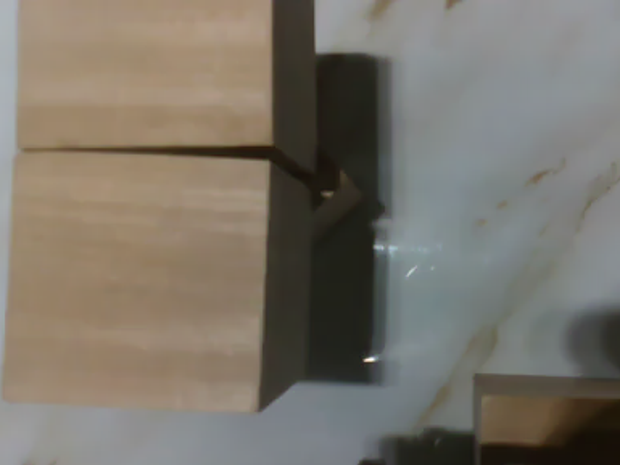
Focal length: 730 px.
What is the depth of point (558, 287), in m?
0.267
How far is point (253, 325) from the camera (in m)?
0.160
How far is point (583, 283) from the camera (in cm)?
26.7
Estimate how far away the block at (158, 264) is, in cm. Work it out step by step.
Actual span ≈ 5.4 cm
Endpoints: (153, 407), (163, 156)
Span in pixels = √((163 − 153)² + (407 − 156)²) = 251 px
Distance from the camera = focal length × actual span ÷ span in pixels = 730 × 5.4 ÷ 251 = 15.7 cm
